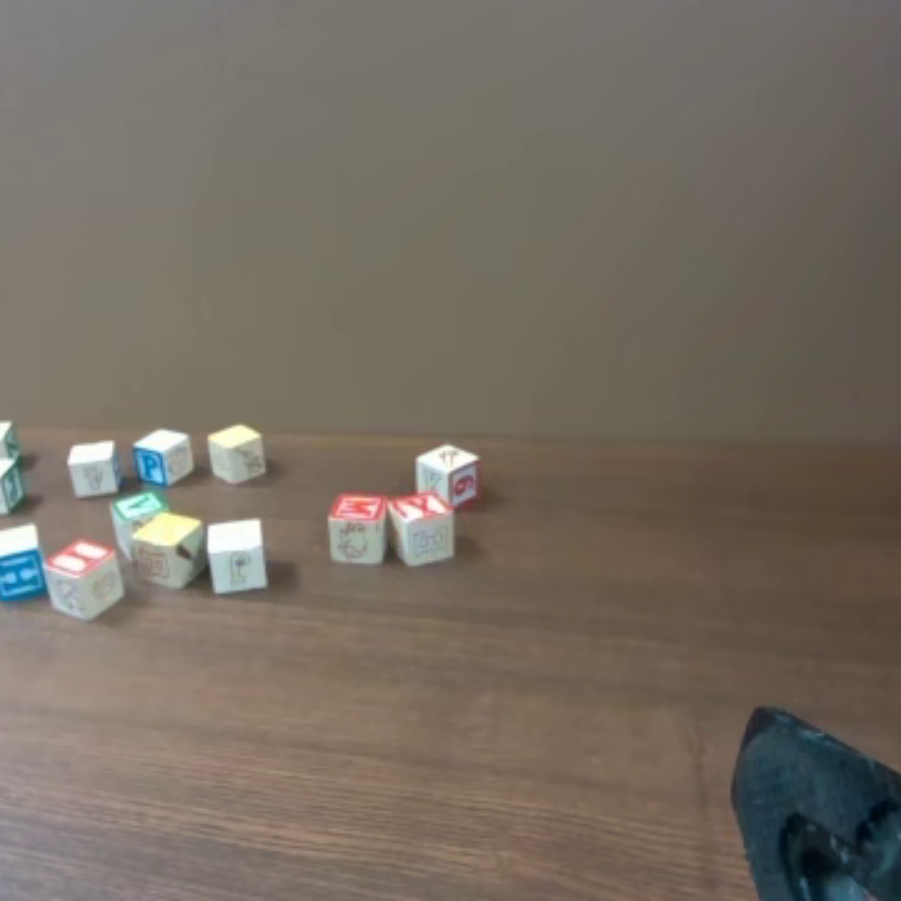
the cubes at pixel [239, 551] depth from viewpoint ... 45 centimetres
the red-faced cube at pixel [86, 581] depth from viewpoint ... 44 centimetres
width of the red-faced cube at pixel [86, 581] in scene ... 4 centimetres
